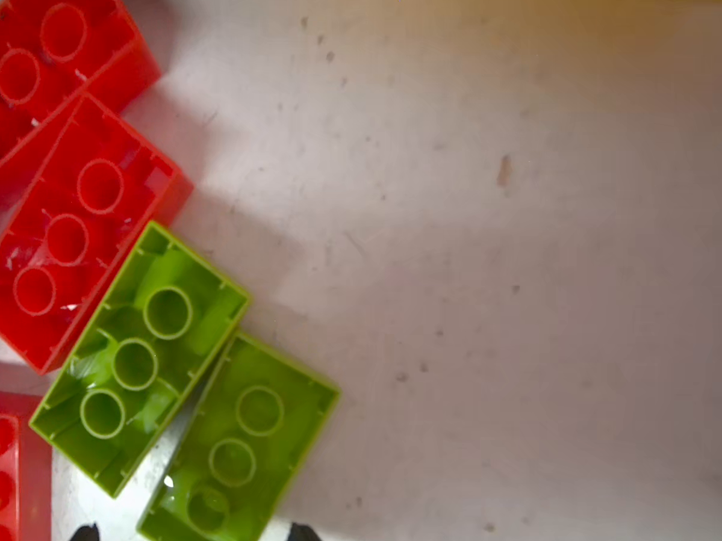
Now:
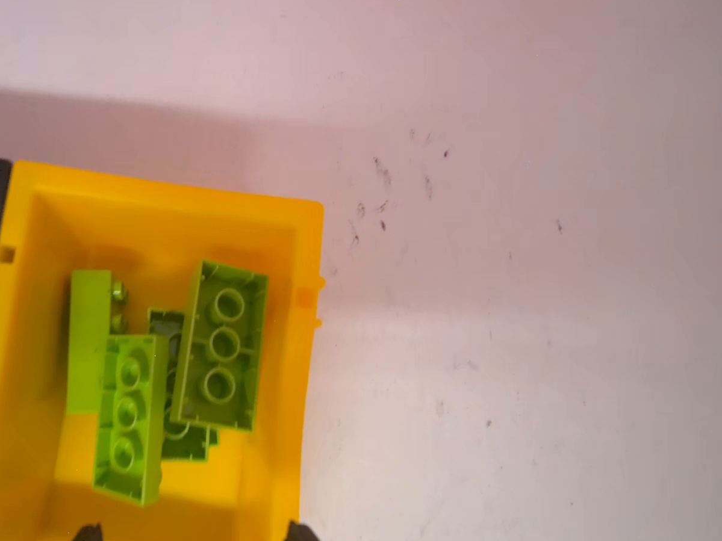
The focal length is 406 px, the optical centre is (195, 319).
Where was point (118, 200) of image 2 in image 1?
out of view
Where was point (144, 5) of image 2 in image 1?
out of view
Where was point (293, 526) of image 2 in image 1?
on the gripper
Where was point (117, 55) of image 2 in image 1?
out of view
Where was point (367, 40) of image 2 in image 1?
out of view
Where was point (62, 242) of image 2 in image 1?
out of view
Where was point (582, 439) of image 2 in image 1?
out of view
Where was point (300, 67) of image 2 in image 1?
out of view
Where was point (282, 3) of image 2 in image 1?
out of view
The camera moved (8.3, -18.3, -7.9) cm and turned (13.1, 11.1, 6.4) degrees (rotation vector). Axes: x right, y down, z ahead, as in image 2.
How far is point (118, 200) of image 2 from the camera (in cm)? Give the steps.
Same point in image 1: out of view, so can't triangulate
Estimated depth ~ 15.3 cm
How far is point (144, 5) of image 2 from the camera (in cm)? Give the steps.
Same point in image 1: out of view, so can't triangulate
Estimated depth ~ 25.3 cm
